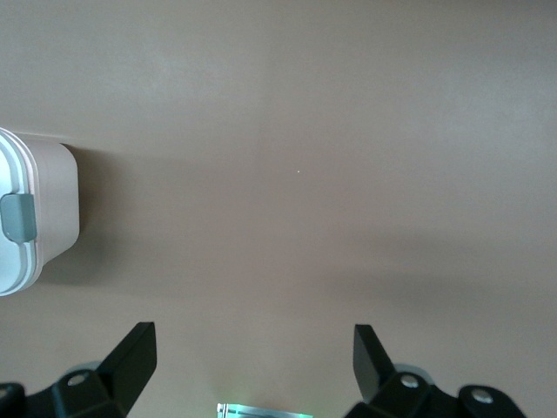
Question: Is the lid located at 18,225 left or right of the robot hand?
Answer: Left

Question: How far ahead, along the approach direction, is the lid located at 18,225 from the gripper fingers?
Answer: Approx. 26.5cm

Question: As viewed from the wrist camera, by how much is the lid located at 18,225 above or below the gripper's line?
Answer: Up: 1.0cm

